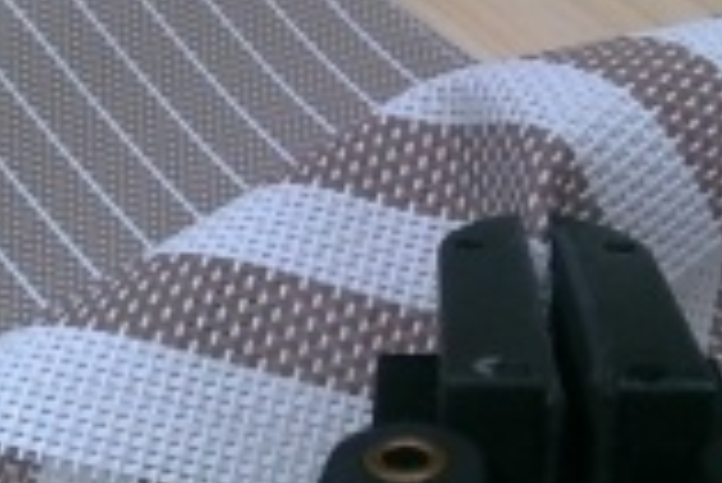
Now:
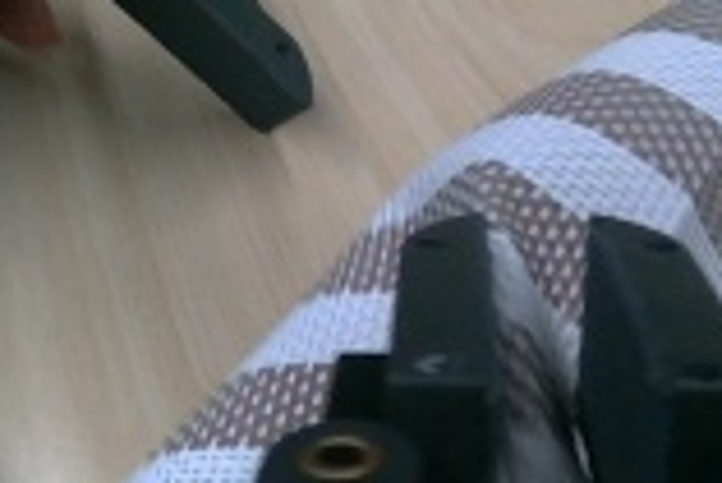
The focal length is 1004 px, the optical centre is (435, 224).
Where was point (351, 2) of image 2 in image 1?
out of view
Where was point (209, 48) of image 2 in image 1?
out of view
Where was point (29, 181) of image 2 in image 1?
out of view
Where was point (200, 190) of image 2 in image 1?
out of view
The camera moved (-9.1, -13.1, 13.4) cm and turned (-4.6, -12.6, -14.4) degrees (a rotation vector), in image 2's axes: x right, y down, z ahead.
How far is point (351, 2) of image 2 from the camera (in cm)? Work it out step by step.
In image 1: out of view, so can't triangulate
Depth ≈ 22.6 cm
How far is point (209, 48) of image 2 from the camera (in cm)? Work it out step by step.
In image 1: out of view, so can't triangulate
Depth ≈ 19.1 cm
